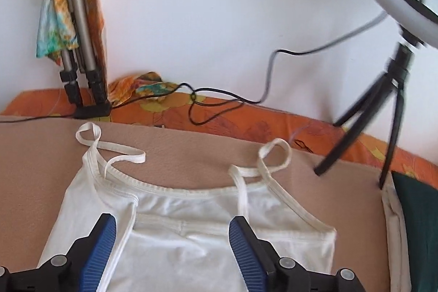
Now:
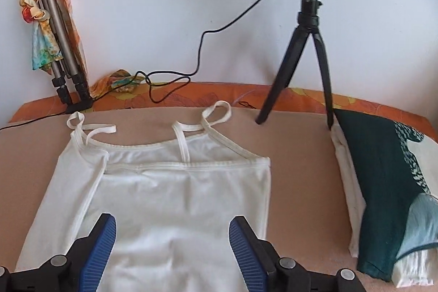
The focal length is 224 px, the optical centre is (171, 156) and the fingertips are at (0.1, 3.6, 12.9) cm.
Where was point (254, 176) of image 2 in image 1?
[318, 251]
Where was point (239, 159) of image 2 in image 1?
[307, 230]
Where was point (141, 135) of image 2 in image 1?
[180, 173]
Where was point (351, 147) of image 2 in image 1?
[407, 220]
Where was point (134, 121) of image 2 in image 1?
[169, 149]
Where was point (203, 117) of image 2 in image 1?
[259, 157]
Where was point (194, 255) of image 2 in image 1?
out of view
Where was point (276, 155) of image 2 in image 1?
[337, 220]
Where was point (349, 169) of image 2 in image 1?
[400, 243]
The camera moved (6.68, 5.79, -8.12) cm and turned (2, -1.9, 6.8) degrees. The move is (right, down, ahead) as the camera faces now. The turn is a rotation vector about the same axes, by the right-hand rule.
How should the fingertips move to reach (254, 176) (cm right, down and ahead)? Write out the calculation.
In image 1: (318, 251)
Lens distortion: too large to triangulate
Depth by eye ≈ 24.6 cm
Right of the camera ≈ 9.6 cm
Down from the camera ≈ 2.3 cm
Offset = (right, down, depth) − fingertips = (9.6, 2.3, 24.6) − (0.1, 3.6, 12.9) = (9.5, -1.3, 11.7) cm
Between the fingers? no
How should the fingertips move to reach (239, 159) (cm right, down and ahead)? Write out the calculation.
In image 1: (307, 230)
Lens distortion: too large to triangulate
Depth by eye ≈ 26.9 cm
Right of the camera ≈ 8.5 cm
Down from the camera ≈ 0.4 cm
Offset = (right, down, depth) − fingertips = (8.5, 0.4, 26.9) − (0.1, 3.6, 12.9) = (8.4, -3.2, 14.0) cm
Between the fingers? no
